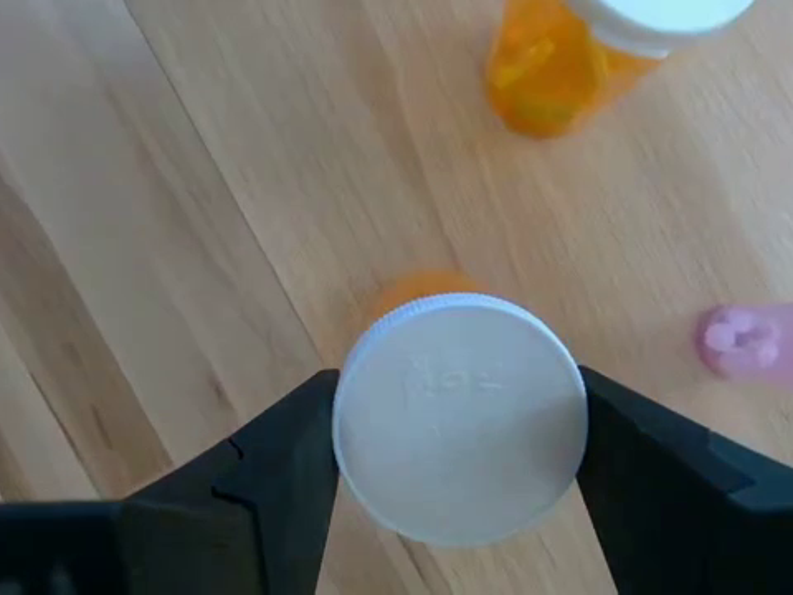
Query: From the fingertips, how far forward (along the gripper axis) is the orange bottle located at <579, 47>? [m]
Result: About 0.025 m.
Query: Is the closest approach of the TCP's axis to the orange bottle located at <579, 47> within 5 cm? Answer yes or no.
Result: No
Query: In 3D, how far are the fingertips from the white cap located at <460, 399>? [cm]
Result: Looks like 2.2 cm.
